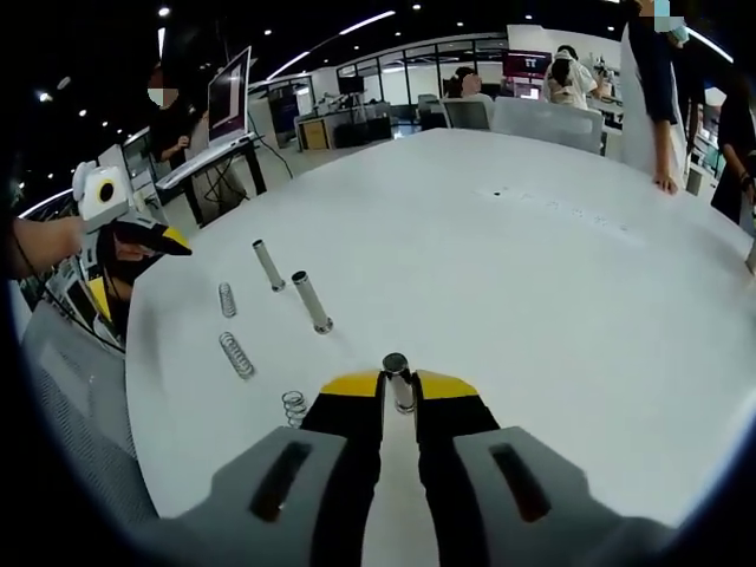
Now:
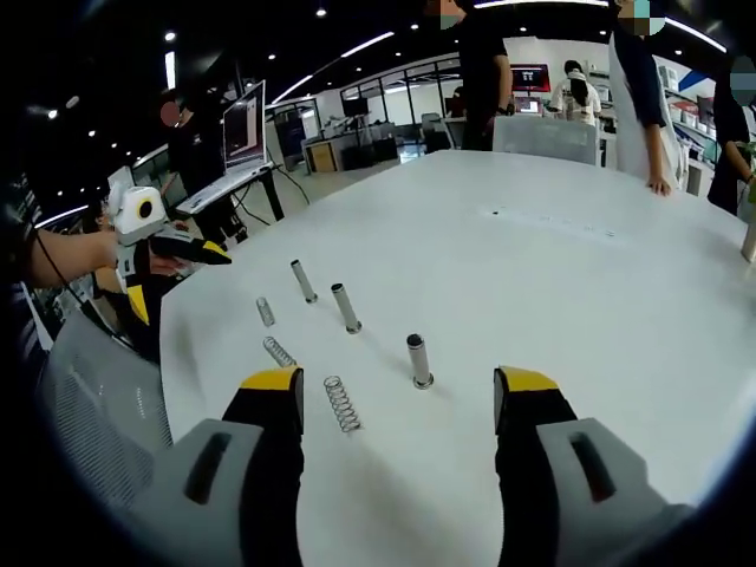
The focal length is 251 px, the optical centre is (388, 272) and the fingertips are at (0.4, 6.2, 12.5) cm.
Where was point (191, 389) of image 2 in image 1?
[156, 385]
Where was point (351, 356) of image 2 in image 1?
[316, 361]
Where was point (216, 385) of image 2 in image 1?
[175, 383]
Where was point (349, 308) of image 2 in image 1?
[314, 301]
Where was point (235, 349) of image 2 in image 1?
[194, 343]
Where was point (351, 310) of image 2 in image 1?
[317, 303]
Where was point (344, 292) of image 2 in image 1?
[308, 282]
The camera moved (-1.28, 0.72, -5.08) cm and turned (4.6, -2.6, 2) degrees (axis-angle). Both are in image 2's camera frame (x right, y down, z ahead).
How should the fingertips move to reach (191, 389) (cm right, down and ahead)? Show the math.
Same point in image 1: (156, 385)
Lens distortion: too large to triangulate
Estimated depth ≈ 20.8 cm
Right of the camera ≈ -24.0 cm
Down from the camera ≈ 14.3 cm
Offset = (right, down, depth) - fingertips = (-24.0, 14.3, 20.8) - (0.4, 6.2, 12.5) = (-24.4, 8.1, 8.3) cm
Between the fingers? no
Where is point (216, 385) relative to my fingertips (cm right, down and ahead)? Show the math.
Same point in image 1: (175, 383)
Lens distortion: too large to triangulate
Estimated depth ≈ 21.4 cm
Right of the camera ≈ -19.7 cm
Down from the camera ≈ 13.0 cm
Offset = (right, down, depth) - fingertips = (-19.7, 13.0, 21.4) - (0.4, 6.2, 12.5) = (-20.1, 6.8, 8.9) cm
Between the fingers? no
